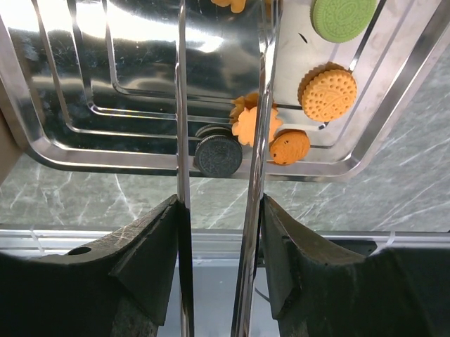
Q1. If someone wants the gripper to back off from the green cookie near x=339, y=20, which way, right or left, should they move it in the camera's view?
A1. left

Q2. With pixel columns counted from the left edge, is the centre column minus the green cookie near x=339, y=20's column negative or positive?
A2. negative

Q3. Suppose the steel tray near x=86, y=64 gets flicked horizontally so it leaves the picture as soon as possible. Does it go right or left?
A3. left

